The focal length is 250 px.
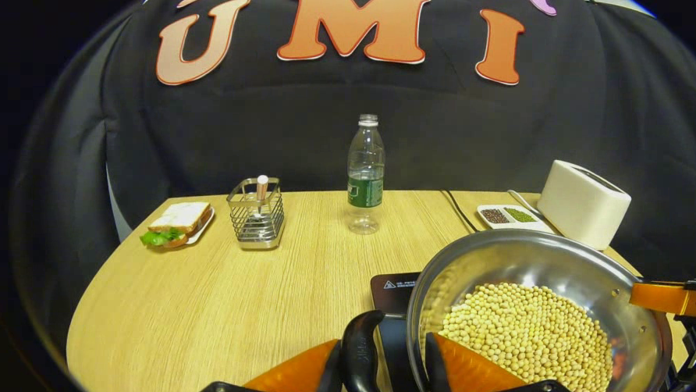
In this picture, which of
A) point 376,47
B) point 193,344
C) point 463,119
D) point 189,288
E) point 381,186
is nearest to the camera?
point 193,344

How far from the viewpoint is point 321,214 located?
513 mm

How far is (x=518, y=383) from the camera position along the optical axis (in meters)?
0.055

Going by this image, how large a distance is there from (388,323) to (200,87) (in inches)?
29.51

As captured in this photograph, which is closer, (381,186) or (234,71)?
(381,186)

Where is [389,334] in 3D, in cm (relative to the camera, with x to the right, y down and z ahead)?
(3.4, 13.7, 18.5)

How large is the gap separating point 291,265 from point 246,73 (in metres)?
0.553

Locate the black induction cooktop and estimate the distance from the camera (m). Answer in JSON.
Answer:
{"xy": [393, 292], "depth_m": 0.243}

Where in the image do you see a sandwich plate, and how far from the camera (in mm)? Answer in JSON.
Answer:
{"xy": [178, 222], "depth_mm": 398}

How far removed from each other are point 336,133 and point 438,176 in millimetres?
315

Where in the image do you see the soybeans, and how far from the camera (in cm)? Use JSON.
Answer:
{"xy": [530, 332], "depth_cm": 14.5}

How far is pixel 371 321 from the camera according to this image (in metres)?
0.137

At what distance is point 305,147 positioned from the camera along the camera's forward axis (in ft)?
2.141

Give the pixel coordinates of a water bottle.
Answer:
[365,172]

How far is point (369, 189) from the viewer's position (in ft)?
1.372

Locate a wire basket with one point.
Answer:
(258, 212)

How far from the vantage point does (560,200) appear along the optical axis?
40.1 centimetres

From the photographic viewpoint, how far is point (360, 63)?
0.540 metres

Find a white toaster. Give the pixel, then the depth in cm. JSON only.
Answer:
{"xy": [584, 204], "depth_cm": 32.8}

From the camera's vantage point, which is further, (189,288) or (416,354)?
(189,288)

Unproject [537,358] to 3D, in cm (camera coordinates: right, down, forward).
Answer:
(15.0, 14.7, 11.5)

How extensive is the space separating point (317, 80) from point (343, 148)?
22.1 centimetres

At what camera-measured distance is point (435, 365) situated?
0.088 m
